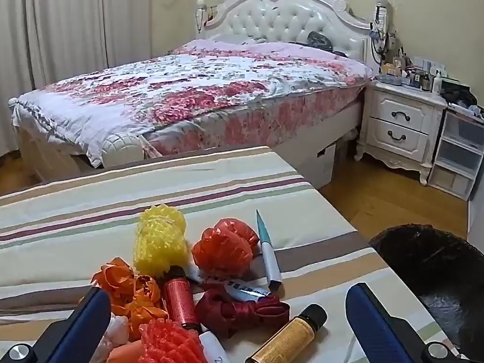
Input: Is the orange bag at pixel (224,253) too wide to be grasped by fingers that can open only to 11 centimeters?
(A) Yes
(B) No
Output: B
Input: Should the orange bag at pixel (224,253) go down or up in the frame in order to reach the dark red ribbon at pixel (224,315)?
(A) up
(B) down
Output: B
